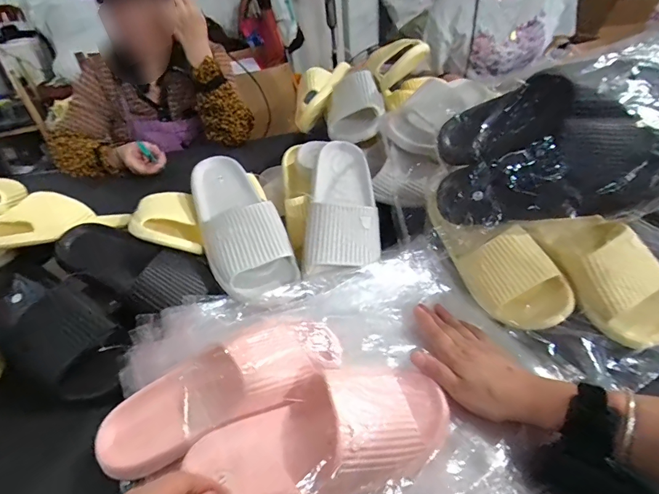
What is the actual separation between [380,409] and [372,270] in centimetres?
20.1

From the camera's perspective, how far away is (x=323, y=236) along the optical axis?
0.54 m

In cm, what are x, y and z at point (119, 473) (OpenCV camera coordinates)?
(-20.1, 21.7, 37.9)

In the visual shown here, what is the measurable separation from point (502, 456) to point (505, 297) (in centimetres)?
19.1

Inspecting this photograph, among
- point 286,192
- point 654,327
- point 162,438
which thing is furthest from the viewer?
point 286,192

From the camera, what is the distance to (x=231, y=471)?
0.36m

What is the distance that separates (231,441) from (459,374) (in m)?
0.24

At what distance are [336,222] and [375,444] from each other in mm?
282

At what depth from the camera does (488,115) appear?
1.685 ft

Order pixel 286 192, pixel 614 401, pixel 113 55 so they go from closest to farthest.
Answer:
pixel 614 401 → pixel 286 192 → pixel 113 55

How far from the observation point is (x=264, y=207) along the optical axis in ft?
1.77

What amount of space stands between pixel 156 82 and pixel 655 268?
1097mm

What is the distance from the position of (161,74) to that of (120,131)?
0.655 ft

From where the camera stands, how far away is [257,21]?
256.9cm

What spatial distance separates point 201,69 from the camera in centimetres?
90.5

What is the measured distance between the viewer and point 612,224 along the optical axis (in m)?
0.46

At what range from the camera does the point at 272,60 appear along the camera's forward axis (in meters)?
2.61

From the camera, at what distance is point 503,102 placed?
0.50 metres

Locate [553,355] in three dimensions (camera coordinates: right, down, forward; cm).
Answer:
(25.9, 12.6, 45.9)

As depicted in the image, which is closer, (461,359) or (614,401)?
(614,401)

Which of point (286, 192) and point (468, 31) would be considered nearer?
point (286, 192)

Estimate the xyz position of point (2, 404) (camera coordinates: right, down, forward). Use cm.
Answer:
(-40.5, 19.5, 49.0)
